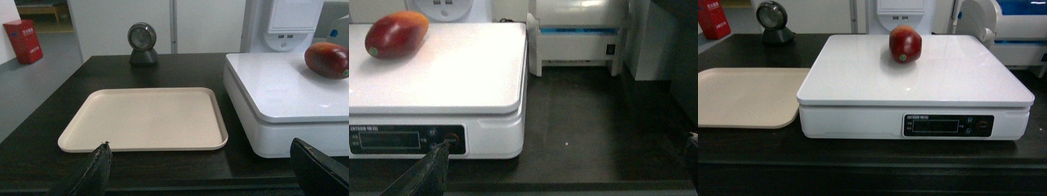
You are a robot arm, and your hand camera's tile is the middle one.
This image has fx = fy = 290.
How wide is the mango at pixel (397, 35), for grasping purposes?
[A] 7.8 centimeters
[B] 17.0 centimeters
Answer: [A]
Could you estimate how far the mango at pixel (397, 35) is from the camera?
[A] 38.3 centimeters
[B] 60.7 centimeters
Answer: [A]
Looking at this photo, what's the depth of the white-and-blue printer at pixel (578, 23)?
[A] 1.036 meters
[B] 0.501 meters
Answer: [B]
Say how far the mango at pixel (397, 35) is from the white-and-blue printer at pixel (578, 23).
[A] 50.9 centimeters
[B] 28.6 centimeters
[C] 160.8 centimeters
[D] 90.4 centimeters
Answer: [B]
